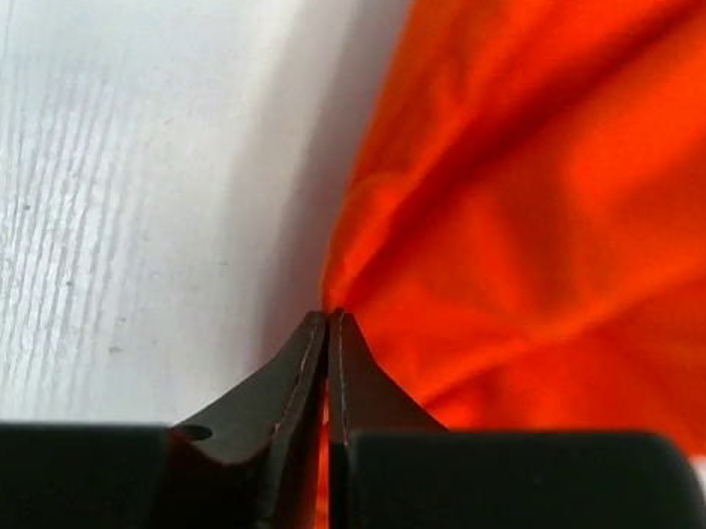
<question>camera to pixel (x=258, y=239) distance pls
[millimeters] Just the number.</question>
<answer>179</answer>
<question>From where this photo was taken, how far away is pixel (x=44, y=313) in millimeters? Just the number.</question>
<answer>170</answer>
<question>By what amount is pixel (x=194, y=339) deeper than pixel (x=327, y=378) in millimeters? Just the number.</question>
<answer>74</answer>
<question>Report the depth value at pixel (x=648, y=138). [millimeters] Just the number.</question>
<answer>128</answer>
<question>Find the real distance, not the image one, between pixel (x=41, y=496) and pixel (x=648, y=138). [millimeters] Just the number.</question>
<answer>133</answer>
